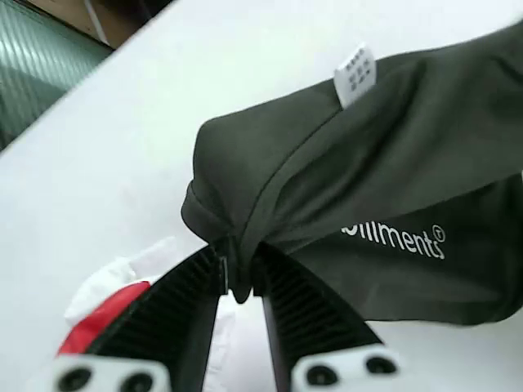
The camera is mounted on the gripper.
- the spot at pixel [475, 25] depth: 0.298 m
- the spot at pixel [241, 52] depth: 0.381 m
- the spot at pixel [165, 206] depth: 0.397 m
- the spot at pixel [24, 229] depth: 0.478 m
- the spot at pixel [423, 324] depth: 0.291 m
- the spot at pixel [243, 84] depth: 0.377 m
